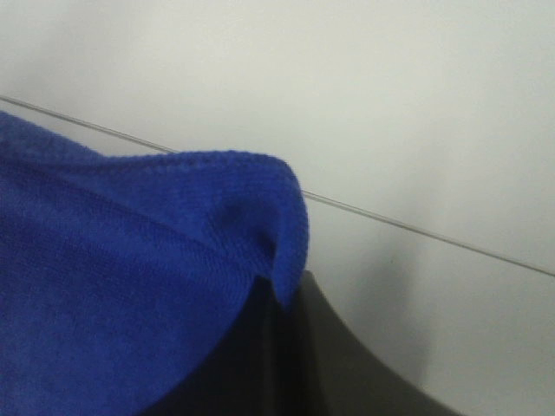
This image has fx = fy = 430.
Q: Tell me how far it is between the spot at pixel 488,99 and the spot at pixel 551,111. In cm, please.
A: Best guess: 3.6 cm.
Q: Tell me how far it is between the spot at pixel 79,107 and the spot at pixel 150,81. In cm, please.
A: Best guess: 5.6 cm.
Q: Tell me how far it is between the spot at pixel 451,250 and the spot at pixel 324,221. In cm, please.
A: Best guess: 7.3 cm.
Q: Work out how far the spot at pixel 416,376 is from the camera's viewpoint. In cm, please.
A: 22.1 cm.
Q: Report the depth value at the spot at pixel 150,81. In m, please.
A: Looks like 0.328 m.
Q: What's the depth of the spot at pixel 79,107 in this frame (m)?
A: 0.327 m, roughly.
